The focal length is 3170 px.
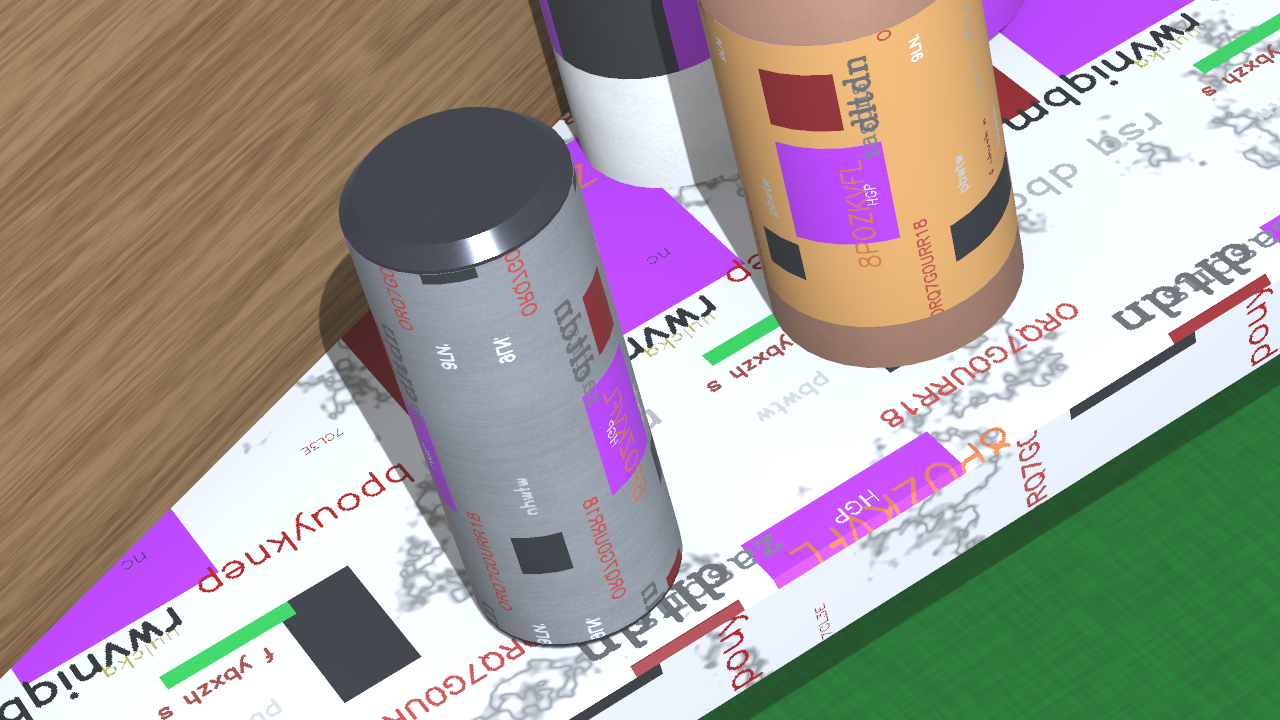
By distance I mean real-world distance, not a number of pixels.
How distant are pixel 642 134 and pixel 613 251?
3.3cm

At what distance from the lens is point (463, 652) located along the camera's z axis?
2.548ft

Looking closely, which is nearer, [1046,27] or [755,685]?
[1046,27]

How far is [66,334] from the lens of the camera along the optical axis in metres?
0.782

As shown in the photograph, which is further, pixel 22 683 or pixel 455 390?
pixel 22 683

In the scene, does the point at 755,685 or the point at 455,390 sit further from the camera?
the point at 755,685

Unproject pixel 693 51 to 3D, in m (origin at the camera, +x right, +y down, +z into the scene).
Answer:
(0.014, -0.083, 0.853)

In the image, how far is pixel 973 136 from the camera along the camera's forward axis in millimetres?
779

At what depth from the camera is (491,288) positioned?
2.245 feet

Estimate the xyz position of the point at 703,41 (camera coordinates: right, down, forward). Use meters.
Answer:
(0.017, -0.086, 0.852)

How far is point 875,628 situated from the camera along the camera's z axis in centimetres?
158.7

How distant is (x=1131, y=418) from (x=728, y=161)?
5.58 inches

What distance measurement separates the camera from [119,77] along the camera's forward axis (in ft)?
2.521

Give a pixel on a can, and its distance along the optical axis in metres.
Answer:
(514, 371), 0.701 metres

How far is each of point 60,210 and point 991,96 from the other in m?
0.230

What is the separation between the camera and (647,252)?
867 millimetres

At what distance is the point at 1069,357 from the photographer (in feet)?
2.644

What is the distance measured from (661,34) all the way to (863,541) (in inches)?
6.11
